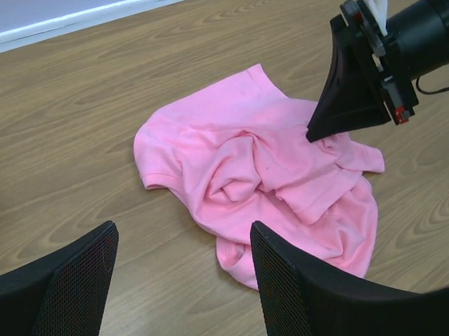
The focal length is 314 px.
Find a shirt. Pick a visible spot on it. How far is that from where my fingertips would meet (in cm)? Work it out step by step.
Where the fingertips would meet: at (183, 223), depth ≈ 14.9 cm
Shirt: at (257, 169), depth ≈ 35.8 cm
Forward = object depth - fingertip depth = 35.8 - 14.9 = 20.9 cm
Right of the fingertips ≈ 7.7 cm
Down from the fingertips ≈ -3.9 cm
Distance = sqrt(forward^2 + right^2 + down^2) = sqrt(20.9^2 + 7.7^2 + (-3.9)^2) = 22.6 cm
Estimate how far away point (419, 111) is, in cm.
48.2
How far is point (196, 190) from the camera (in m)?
0.35
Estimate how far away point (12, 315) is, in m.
0.07
